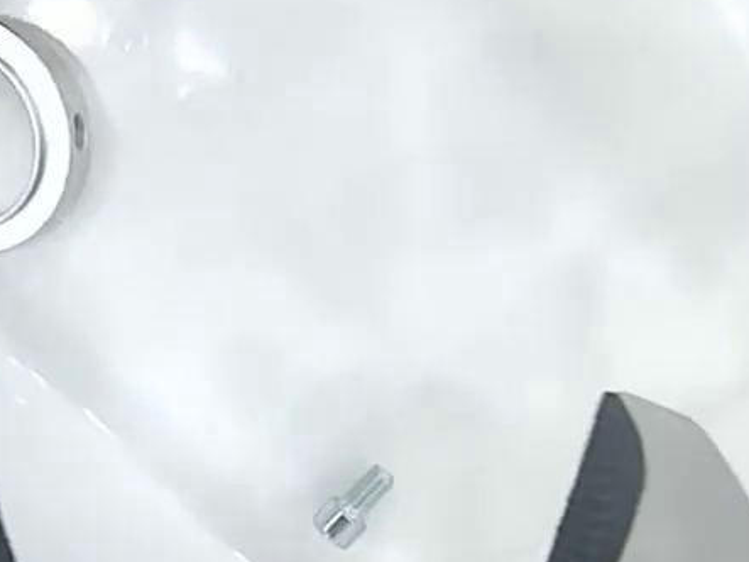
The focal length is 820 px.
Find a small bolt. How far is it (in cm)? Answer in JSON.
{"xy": [354, 500], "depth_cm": 21.1}
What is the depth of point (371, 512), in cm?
21.4
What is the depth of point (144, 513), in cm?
21.6
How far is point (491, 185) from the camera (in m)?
0.179
